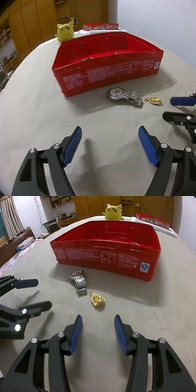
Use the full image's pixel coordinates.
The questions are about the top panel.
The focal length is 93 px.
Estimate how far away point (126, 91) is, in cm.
18.3
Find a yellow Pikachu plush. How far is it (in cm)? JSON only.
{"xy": [64, 32], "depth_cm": 43.1}
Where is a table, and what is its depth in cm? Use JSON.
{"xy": [34, 120], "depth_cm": 14.0}
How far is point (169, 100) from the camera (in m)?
0.166
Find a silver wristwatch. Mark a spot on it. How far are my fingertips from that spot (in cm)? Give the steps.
Where the fingertips would meet: pixel (110, 126), depth ≈ 13.1 cm
Silver wristwatch: pixel (123, 95), depth ≈ 16.1 cm
Forward = object depth - fingertip depth = 16.1 - 13.1 = 3.0 cm
Right of the fingertips ≈ 2.4 cm
Down from the fingertips ≈ -4.7 cm
Straight-line distance = √(forward² + right² + down²) = √(3.0² + 2.4² + (-4.7)²) = 6.1 cm
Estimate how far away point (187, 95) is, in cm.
17.5
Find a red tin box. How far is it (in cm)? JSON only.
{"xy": [107, 72], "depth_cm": 16.7}
